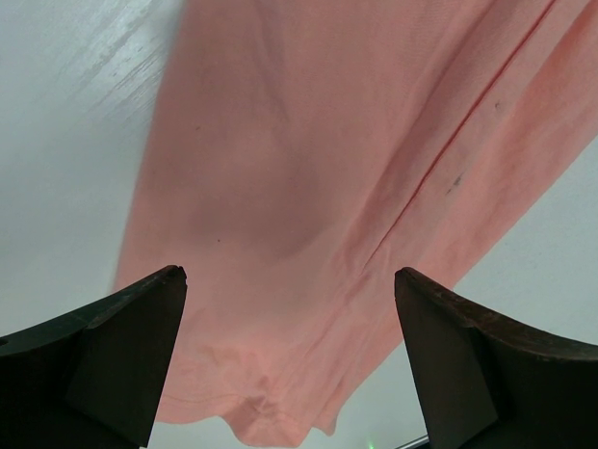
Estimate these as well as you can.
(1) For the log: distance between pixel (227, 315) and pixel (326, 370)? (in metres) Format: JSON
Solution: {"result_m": 0.081}
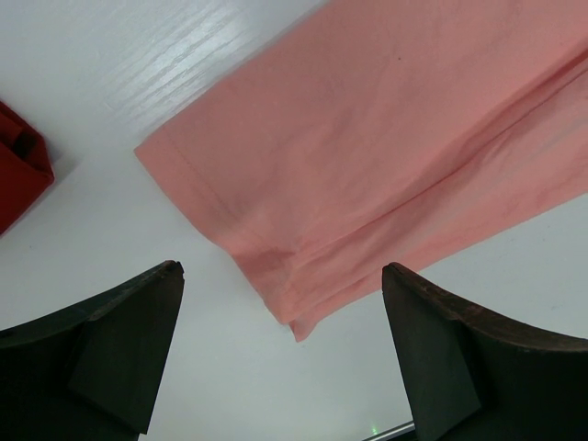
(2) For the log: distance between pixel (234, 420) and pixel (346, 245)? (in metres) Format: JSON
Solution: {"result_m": 0.232}
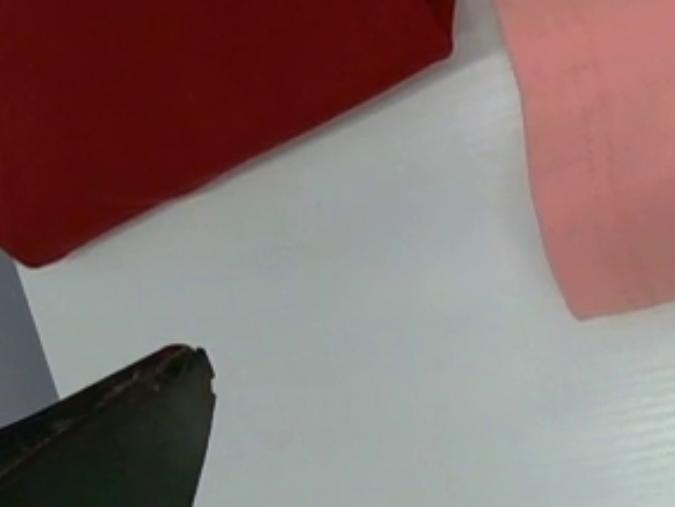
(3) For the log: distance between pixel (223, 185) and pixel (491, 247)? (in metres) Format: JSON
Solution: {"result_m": 0.108}
